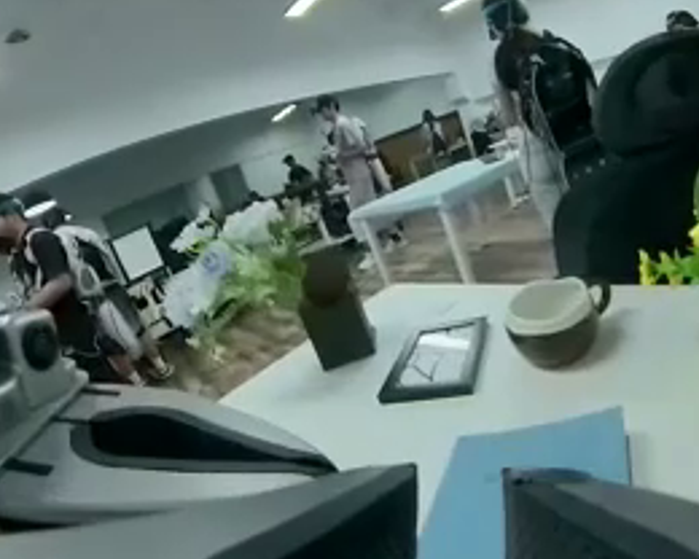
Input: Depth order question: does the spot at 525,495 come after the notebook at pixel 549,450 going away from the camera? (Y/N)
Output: N.
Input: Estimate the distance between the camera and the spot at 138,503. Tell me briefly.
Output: 10.6 centimeters or so.
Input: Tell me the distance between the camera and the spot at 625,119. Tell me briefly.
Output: Maybe 38.7 centimeters.
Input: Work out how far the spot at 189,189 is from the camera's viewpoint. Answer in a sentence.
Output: It's roughly 485.1 centimeters from the lens.
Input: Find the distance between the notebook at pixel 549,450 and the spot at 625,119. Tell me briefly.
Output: Somewhere around 39.3 centimeters.
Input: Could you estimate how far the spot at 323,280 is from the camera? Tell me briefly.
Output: 57.2 centimeters from the camera.
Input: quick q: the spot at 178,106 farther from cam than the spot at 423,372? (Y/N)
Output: Y.
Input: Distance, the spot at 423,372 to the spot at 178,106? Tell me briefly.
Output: roughly 477.5 centimeters
